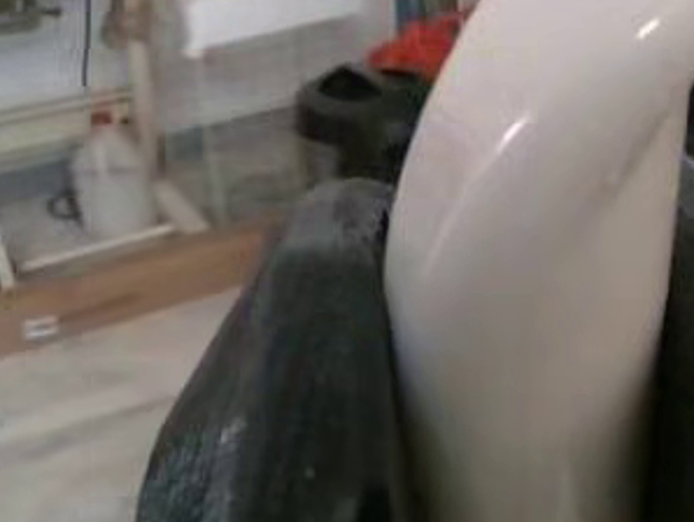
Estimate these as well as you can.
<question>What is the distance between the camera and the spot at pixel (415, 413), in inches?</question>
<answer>About 2.8 inches.</answer>
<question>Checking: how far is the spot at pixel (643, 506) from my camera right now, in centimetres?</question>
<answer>I'd estimate 7.5 centimetres.</answer>
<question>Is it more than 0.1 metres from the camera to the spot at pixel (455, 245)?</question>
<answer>Nope.</answer>
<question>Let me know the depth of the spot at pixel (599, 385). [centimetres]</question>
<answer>Around 6.6 centimetres.</answer>
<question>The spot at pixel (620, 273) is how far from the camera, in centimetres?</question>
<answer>6.2 centimetres, roughly.</answer>
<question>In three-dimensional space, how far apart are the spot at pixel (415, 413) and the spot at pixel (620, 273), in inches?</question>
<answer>That's roughly 0.7 inches.</answer>
